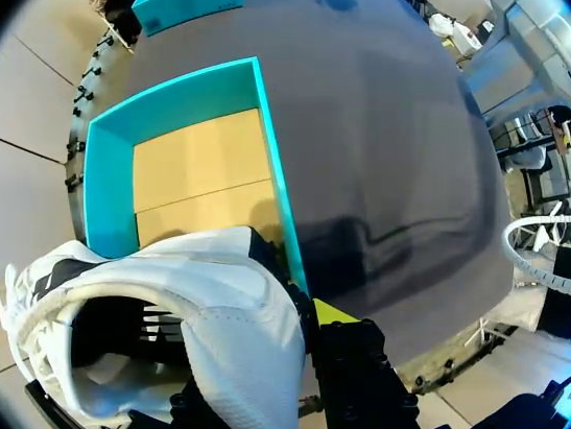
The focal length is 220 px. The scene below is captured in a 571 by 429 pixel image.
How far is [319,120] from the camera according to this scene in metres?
0.39

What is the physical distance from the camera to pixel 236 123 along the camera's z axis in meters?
0.38

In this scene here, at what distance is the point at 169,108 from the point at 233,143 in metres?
0.14

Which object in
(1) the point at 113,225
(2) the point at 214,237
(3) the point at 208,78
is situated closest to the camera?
(2) the point at 214,237

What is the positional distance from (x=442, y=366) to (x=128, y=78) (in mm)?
2380

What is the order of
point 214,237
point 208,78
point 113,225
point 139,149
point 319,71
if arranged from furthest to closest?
point 319,71, point 139,149, point 113,225, point 208,78, point 214,237

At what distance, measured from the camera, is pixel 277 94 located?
0.40 m

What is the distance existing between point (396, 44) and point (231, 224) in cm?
63.8

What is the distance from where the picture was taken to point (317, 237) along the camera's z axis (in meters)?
0.38

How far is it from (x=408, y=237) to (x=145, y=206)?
512 millimetres

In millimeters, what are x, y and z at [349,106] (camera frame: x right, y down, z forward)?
(127, -219, 397)

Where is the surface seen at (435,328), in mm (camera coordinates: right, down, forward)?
(341, 262, 369)

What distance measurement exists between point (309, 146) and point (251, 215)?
0.532ft

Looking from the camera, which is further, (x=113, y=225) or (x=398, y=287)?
(x=398, y=287)

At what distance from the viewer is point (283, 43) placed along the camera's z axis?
40.7 centimetres

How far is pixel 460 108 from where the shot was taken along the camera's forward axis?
413 mm

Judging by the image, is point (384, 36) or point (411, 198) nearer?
point (411, 198)

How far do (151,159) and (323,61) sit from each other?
1.383 feet

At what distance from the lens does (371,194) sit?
1.262ft

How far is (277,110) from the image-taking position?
1.286ft

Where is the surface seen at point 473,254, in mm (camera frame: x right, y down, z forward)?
(452, 96, 383)

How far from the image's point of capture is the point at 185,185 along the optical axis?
14.57 inches

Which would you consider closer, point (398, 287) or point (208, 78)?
point (208, 78)
